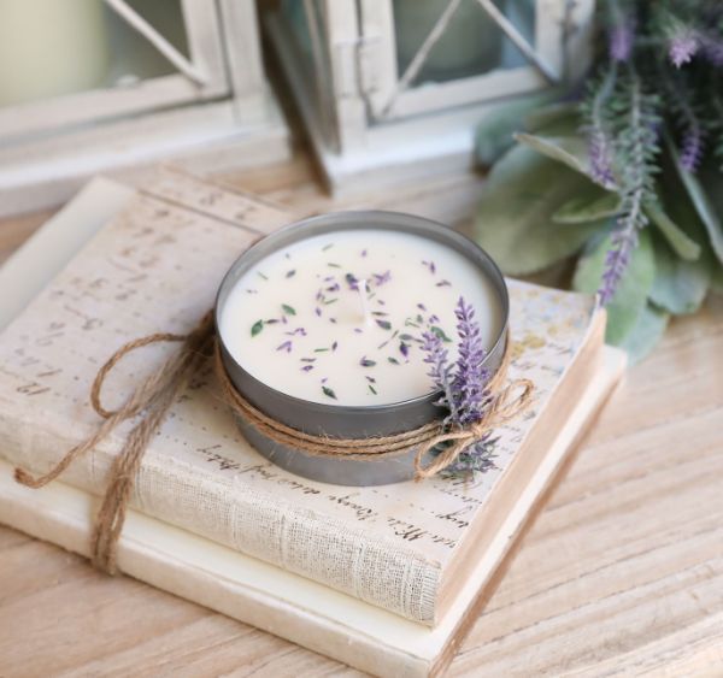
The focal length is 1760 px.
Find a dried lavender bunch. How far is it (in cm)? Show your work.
Pixel: (462, 384)
Opposite edges: (459, 298), (474, 470)
Size in the image = √((474 - 459)² + (470 - 298)²) = 173 px
Actual size ≈ 4.6 cm
Depth = focal length × actual size / size in the image = 1760 × 4.6 / 173 = 46.8 cm
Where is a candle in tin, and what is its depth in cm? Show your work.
Pixel: (352, 328)
Opposite edges: (244, 426), (472, 243)
Size in the image = √((472 - 244)² + (426 - 243)²) = 292 px
Actual size ≈ 8.4 cm
Depth = focal length × actual size / size in the image = 1760 × 8.4 / 292 = 50.6 cm
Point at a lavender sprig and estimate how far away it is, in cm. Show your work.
Pixel: (633, 178)
Opposite edges: (606, 301), (635, 72)
Size in the image = √((635 - 606)² + (301 - 72)²) = 231 px
Actual size ≈ 7.6 cm
Depth = focal length × actual size / size in the image = 1760 × 7.6 / 231 = 57.9 cm
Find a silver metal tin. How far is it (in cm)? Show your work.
Pixel: (348, 413)
Opposite edges: (305, 476), (401, 213)
Size in the image = √((401 - 305)² + (476 - 213)²) = 280 px
Actual size ≈ 7.8 cm
Depth = focal length × actual size / size in the image = 1760 × 7.8 / 280 = 49.0 cm
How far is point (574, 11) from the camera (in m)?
0.63
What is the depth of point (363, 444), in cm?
47.5
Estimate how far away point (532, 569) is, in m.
0.52
